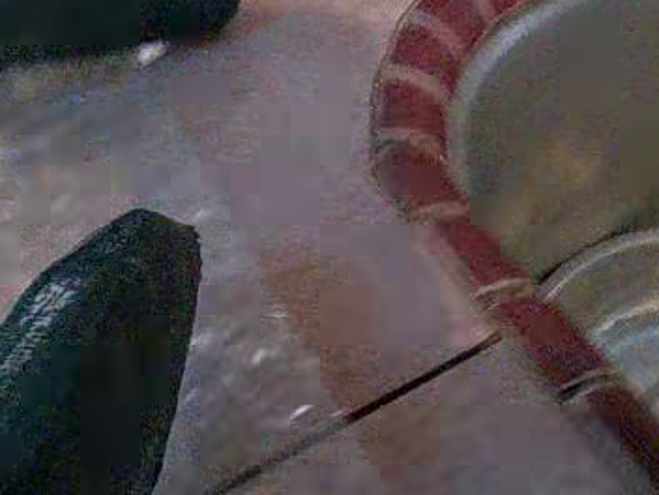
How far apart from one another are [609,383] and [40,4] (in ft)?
0.40

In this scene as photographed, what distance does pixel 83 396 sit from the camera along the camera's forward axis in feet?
0.22

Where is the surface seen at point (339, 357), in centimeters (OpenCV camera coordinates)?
(0.2, 1.6, 11.3)

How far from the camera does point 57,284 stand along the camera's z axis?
3.02 inches

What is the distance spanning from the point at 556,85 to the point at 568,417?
0.12 metres

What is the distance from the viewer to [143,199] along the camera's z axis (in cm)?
14.1

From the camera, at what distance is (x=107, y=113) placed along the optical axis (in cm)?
16.1

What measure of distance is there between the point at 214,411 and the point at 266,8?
0.11 m

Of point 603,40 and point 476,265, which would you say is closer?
point 476,265

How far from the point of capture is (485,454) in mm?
100

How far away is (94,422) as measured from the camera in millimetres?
70

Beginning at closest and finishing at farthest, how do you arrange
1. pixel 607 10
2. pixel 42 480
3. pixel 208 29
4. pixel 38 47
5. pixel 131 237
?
pixel 42 480
pixel 131 237
pixel 38 47
pixel 208 29
pixel 607 10

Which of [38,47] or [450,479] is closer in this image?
[450,479]

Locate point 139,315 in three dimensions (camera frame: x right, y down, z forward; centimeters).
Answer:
(-2.0, 0.7, 8.0)

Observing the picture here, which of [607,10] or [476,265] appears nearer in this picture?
[476,265]

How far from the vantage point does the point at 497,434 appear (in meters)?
0.10

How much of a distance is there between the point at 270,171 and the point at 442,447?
6.3 centimetres

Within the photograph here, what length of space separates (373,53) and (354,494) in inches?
3.86

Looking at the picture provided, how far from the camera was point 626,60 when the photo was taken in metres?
0.21

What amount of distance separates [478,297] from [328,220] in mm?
30

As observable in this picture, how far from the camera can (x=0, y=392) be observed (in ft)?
0.21

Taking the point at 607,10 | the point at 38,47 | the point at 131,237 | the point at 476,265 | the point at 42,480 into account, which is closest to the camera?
the point at 42,480

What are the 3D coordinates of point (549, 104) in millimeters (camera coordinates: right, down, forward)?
(60, -39, 200)
